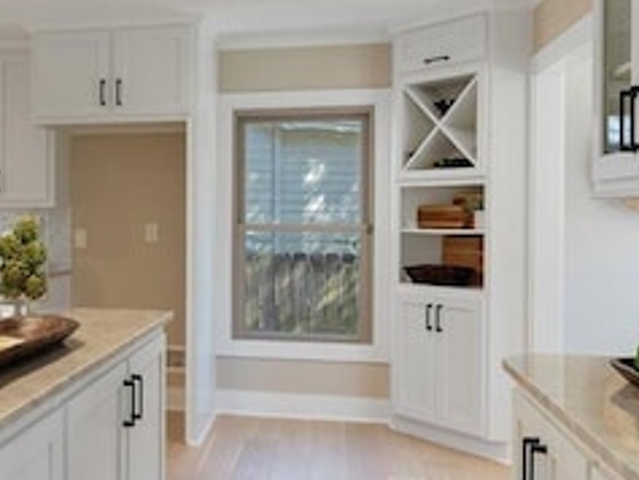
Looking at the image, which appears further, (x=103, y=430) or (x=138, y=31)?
(x=138, y=31)

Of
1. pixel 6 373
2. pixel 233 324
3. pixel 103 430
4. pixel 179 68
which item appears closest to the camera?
pixel 6 373

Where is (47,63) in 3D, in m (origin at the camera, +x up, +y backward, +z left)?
(1.05, -4.40, 1.62)

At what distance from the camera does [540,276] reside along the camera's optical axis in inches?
175

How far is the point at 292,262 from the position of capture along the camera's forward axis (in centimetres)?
524

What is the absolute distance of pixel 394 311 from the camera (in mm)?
4896

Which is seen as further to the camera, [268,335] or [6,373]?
[268,335]

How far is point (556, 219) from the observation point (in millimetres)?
4427

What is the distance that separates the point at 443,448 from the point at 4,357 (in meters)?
3.27

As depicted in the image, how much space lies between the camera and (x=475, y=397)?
14.8 ft

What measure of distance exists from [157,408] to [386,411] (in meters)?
2.37

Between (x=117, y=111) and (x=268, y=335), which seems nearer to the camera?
(x=117, y=111)

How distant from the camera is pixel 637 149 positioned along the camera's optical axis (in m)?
2.00

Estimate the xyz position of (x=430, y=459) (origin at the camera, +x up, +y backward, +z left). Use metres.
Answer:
(-1.17, -4.46, -0.54)

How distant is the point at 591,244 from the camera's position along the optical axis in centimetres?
442

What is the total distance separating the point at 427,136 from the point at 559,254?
100 cm

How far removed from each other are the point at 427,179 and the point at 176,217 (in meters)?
1.70

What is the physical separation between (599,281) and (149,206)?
2727 mm

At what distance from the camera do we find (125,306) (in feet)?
17.4

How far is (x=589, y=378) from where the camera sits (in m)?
2.20

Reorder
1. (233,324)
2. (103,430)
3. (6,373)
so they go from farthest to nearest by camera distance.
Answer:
1. (233,324)
2. (103,430)
3. (6,373)

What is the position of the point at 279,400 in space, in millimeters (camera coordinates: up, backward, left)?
(-1026, -5131, 294)

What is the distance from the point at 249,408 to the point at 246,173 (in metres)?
1.53
